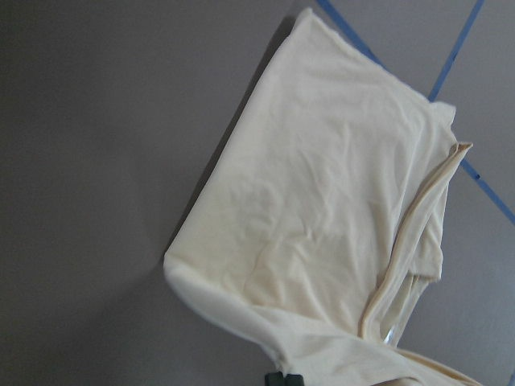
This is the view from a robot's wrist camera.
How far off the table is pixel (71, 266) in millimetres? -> 0 mm
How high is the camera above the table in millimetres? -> 285 mm
